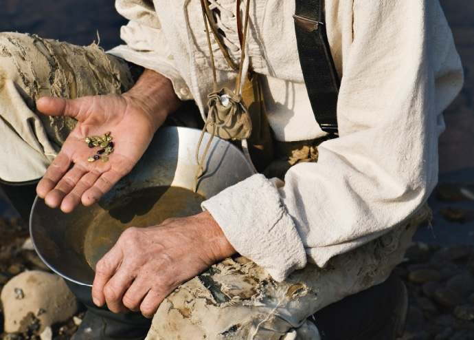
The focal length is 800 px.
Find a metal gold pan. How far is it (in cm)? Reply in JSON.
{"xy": [134, 201], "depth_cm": 114.3}
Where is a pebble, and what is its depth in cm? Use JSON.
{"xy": [453, 252], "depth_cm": 147.3}
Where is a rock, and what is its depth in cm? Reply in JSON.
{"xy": [424, 276], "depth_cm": 140.6}
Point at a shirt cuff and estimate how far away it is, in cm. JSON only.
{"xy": [258, 225], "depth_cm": 90.5}
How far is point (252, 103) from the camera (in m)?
1.087
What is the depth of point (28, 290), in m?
1.336
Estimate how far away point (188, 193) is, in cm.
114.5
